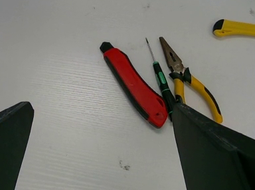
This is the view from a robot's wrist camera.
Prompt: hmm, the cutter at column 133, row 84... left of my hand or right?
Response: Right!

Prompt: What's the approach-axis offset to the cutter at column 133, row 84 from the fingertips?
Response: The cutter at column 133, row 84 is 14.7cm ahead.

